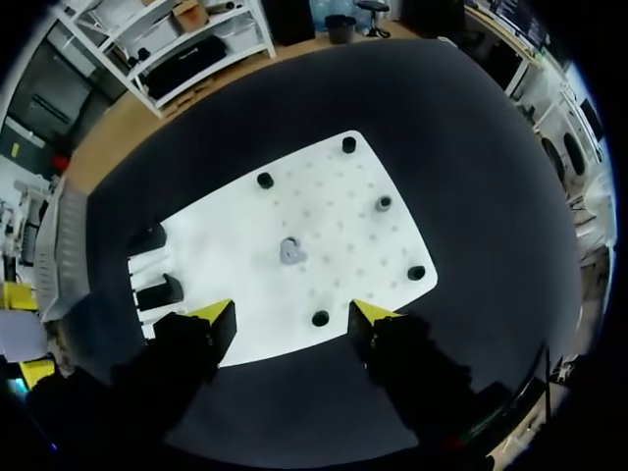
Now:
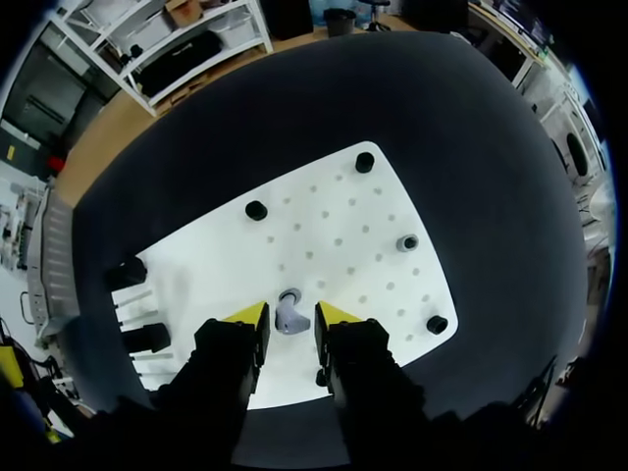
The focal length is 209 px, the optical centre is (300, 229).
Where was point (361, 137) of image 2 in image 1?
[349, 127]
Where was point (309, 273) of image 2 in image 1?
[307, 227]
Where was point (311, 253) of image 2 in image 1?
[308, 212]
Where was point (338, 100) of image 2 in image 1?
[330, 100]
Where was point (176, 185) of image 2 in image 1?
[196, 167]
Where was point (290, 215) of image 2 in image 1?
[292, 184]
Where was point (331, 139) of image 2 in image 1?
[324, 130]
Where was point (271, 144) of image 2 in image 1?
[277, 134]
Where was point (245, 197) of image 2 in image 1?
[256, 172]
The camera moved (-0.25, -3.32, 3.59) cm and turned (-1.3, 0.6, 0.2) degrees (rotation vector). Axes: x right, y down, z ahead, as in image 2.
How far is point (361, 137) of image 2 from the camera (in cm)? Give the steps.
Same point in image 1: (349, 127)
Lens distortion: too large to triangulate
Estimated depth ≈ 15.0 cm
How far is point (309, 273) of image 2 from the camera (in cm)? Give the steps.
Same point in image 1: (307, 227)
Lens distortion: small
Without the rotation = (307, 227) rotated by (1.3, -0.6, -0.2) degrees = (305, 222)
Shift in y = 222 − 273 = -51 px
Pixels from centre = 222 − 229 = -7 px
Depth = (focal length × move down − pixels from centre × move ahead) / shift = (209 × (-3.32) − (-7) × 3.59) / (-51) = (-693.88 − (-25.13)) / (-51) = -668.75 / (-51) = 13.1 cm
